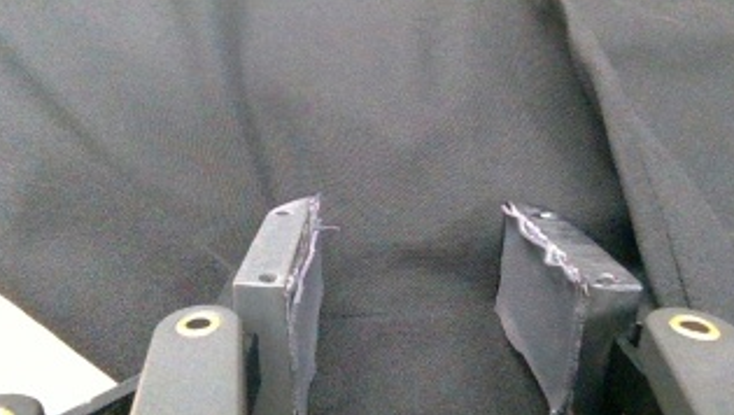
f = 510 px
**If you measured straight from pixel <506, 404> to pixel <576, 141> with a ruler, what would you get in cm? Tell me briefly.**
Somewhere around 8.7 cm.

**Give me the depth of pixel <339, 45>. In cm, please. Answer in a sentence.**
The camera is 17.9 cm from pixel <339, 45>.

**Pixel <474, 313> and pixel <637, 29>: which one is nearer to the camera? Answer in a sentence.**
Pixel <474, 313> is nearer.

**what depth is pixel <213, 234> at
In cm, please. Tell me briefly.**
Estimated at 13.5 cm.

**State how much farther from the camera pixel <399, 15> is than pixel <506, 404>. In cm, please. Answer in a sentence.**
Depth difference is 8.0 cm.

